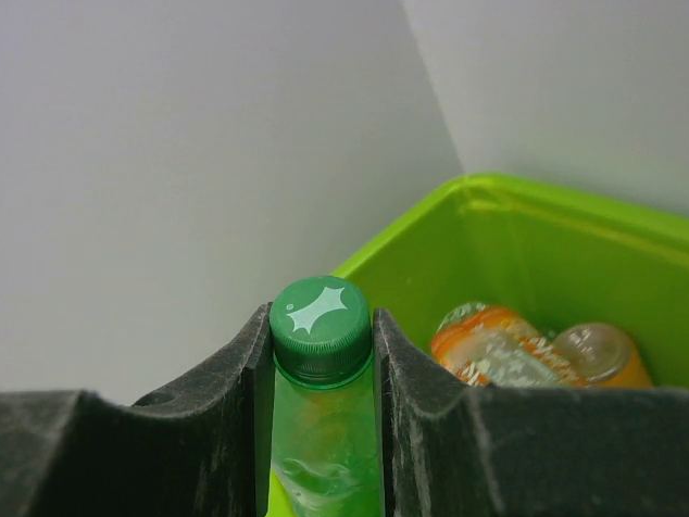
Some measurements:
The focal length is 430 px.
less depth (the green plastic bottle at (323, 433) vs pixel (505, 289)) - The green plastic bottle at (323, 433)
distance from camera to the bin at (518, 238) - 38 cm
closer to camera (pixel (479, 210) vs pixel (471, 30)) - Pixel (471, 30)
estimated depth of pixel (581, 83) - 27 cm
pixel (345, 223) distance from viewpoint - 43 cm
